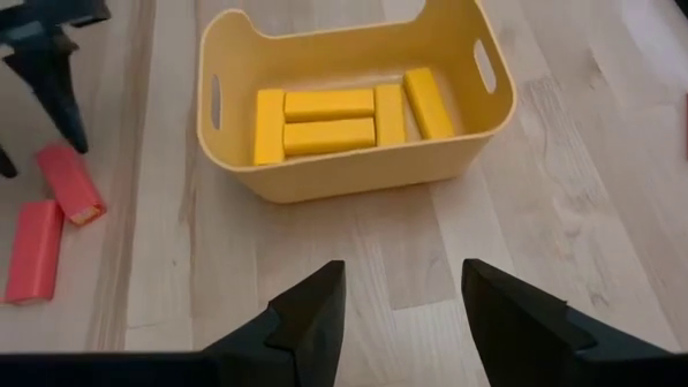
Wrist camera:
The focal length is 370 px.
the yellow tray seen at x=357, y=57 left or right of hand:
left
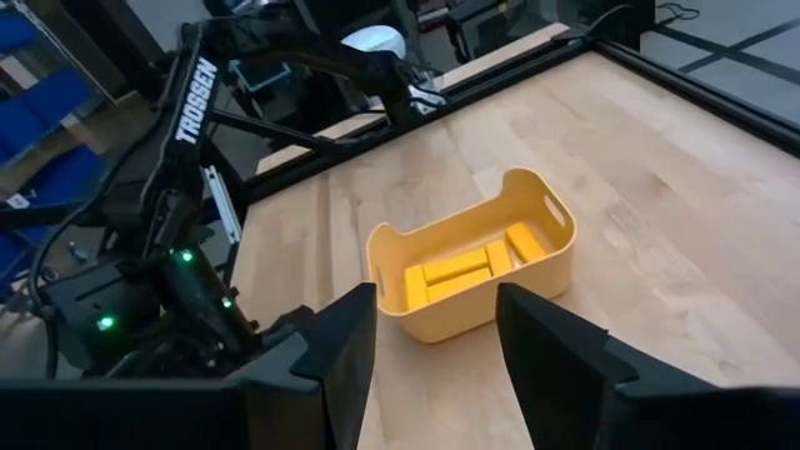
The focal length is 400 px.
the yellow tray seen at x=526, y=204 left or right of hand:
right
